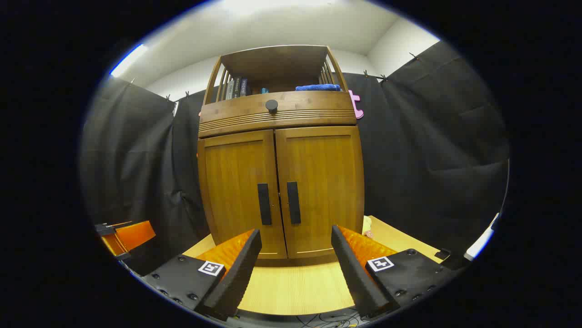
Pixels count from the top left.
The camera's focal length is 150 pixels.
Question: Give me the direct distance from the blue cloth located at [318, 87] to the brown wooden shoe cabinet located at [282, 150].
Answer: Estimated: 325 millimetres.

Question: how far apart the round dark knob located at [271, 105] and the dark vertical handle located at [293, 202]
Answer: Straight line: 345 millimetres.

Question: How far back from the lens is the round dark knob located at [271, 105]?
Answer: Its depth is about 411 millimetres.

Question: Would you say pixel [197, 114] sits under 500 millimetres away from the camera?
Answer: no

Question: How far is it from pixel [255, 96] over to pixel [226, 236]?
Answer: 589 millimetres

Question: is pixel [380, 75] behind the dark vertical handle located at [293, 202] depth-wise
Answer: yes

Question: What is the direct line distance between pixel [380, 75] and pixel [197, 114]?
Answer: Approximately 1810 millimetres.

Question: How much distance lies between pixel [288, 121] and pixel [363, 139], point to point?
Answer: Just about 800 millimetres.

